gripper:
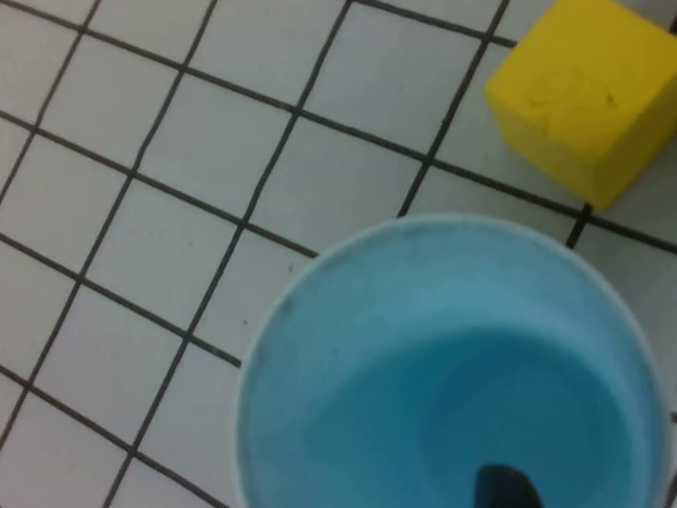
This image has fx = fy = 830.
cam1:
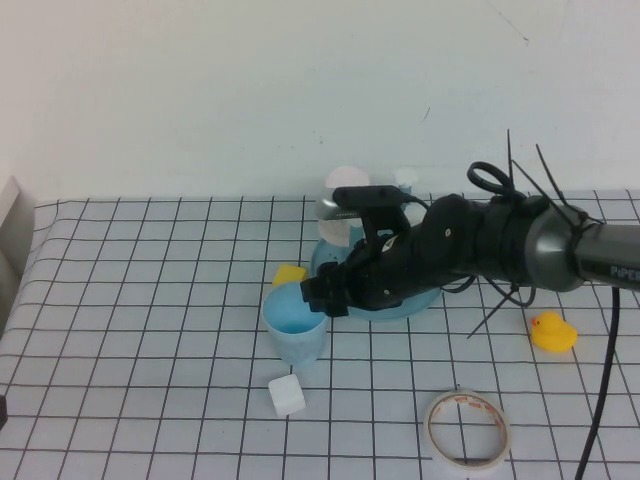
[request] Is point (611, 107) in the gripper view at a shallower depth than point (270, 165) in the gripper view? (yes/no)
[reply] Yes.
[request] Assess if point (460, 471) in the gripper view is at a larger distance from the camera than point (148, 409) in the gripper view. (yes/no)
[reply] No.
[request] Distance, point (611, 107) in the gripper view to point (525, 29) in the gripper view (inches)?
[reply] 2.2
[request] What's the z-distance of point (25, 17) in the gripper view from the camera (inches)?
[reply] 12.5
